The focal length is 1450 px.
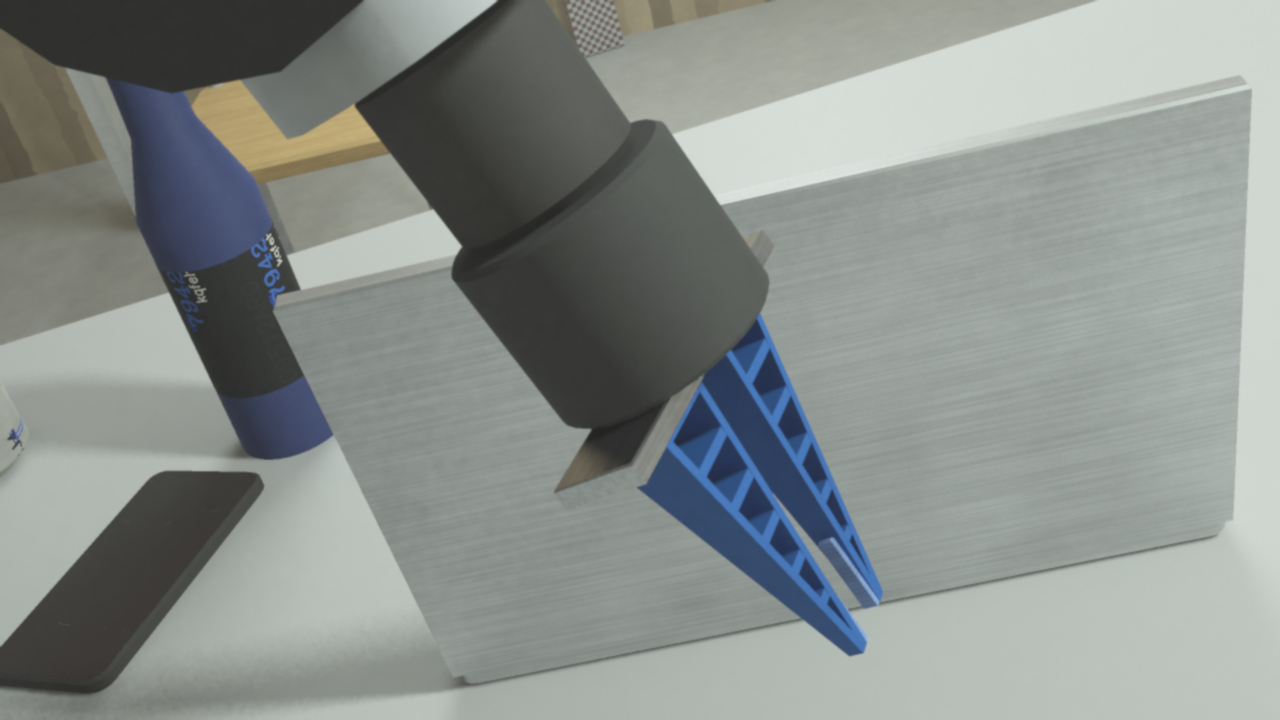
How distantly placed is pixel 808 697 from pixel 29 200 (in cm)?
339.3

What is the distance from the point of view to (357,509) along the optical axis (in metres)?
0.702

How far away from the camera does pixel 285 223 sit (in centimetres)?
303.9

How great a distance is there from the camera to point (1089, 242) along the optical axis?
0.463 meters

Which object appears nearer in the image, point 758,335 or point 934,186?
point 758,335

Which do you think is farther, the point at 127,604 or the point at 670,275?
the point at 127,604

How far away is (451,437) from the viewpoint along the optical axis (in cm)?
49.7

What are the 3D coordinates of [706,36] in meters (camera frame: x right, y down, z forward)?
(0.154, -0.750, 3.372)

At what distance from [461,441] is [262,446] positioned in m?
0.289

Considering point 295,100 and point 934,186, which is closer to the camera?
point 295,100

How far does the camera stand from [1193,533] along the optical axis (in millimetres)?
552

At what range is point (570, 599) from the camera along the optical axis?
55.2 centimetres

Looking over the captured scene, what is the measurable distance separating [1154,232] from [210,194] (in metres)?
0.430

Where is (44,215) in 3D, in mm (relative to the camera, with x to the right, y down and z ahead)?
(-1395, -339, 3407)

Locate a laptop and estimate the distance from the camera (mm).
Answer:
(916, 357), 488 mm

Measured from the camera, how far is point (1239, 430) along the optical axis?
602 millimetres

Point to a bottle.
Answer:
[220,269]

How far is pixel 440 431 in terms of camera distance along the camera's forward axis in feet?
1.624

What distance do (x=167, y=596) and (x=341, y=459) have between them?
0.115 meters
